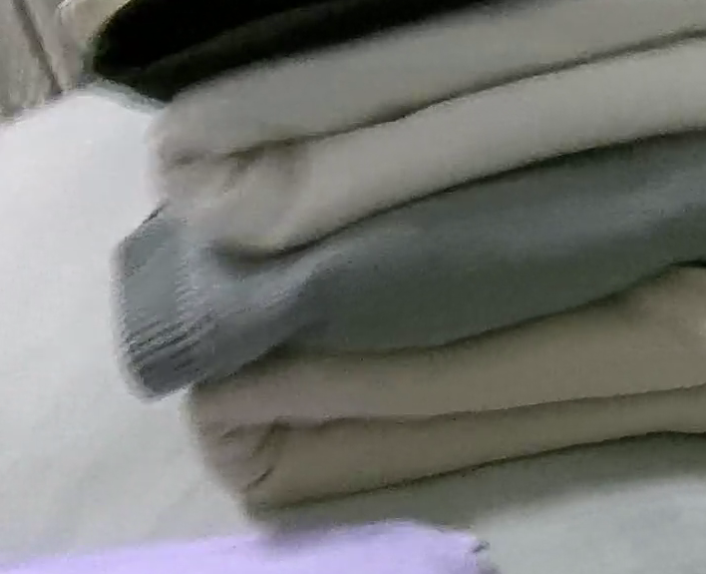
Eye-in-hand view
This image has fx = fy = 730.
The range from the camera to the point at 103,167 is 736mm.
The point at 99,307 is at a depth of 422mm.
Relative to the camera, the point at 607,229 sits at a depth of 187mm.
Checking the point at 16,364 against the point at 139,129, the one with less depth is the point at 16,364.
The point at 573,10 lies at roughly 181mm from the camera.
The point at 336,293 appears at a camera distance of 195mm.
